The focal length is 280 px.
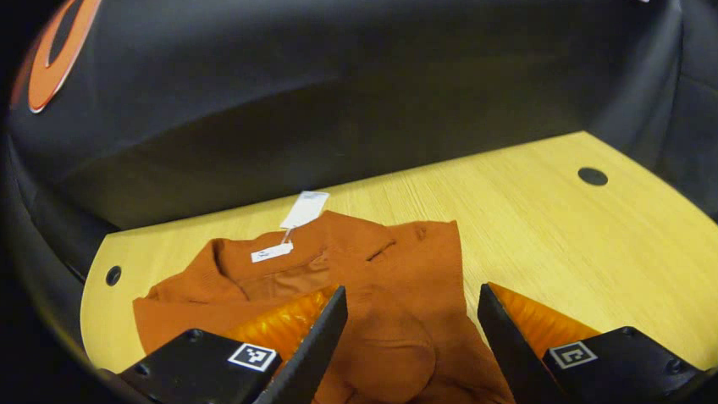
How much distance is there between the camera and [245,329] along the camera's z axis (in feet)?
0.32

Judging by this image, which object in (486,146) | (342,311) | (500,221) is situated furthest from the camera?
(486,146)

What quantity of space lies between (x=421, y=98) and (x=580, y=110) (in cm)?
27.5

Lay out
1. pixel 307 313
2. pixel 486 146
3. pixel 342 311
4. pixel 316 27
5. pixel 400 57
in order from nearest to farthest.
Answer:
pixel 307 313, pixel 342 311, pixel 316 27, pixel 400 57, pixel 486 146

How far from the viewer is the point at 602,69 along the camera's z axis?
0.723 ft

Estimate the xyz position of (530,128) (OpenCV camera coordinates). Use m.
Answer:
(0.240, -0.119, 0.315)

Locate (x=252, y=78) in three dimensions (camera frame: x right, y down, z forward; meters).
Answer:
(-0.108, -0.127, 0.219)

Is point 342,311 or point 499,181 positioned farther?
point 499,181

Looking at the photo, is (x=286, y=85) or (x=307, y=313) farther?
(x=286, y=85)

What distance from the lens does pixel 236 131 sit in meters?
0.27

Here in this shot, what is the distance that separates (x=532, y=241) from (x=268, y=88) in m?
0.32

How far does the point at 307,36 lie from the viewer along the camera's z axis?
194 millimetres

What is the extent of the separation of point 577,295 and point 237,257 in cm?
36.6

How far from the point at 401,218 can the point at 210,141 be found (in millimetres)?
243

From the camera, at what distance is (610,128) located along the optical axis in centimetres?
30.6

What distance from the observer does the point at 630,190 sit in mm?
236

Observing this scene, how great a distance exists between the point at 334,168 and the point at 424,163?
0.12 m

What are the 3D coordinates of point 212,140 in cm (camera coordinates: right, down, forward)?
(-16.9, -7.3, 26.8)

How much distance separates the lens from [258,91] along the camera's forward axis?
0.23 meters

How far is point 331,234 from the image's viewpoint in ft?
0.99

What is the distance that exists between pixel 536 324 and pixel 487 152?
332mm

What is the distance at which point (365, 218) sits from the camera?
31.9 centimetres

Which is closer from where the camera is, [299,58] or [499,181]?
[299,58]
